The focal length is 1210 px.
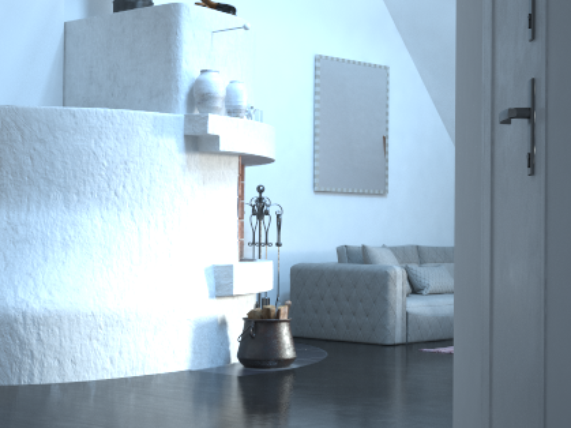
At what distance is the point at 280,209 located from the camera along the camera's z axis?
33.5 ft

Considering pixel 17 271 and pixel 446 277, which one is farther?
pixel 446 277

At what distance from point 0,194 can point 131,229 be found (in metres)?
0.79

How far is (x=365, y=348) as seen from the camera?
29.6 ft

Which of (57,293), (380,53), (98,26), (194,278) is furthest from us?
(380,53)

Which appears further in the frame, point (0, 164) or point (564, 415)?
point (0, 164)

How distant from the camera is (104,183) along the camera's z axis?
7.34 metres

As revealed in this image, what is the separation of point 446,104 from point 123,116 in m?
4.94

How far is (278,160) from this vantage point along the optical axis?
33.5 ft

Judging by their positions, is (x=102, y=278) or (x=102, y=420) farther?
(x=102, y=278)

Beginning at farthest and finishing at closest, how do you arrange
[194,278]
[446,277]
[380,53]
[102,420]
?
[380,53], [446,277], [194,278], [102,420]

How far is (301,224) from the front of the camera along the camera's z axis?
1040 cm

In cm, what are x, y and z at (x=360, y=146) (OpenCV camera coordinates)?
(68, -61, 1089)

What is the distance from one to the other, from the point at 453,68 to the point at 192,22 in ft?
13.5

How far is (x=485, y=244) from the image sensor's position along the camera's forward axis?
3386 mm

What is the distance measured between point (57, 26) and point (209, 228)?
187 cm

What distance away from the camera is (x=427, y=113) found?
458 inches

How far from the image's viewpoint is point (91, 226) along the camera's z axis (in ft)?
23.8

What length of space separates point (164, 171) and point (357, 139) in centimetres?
363

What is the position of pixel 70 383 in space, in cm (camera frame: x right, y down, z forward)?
(-120, 95, 686)

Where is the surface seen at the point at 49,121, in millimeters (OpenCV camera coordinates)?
(-1392, -545, 7258)

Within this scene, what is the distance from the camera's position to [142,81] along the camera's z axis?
7880 mm

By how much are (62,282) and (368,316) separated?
10.0ft
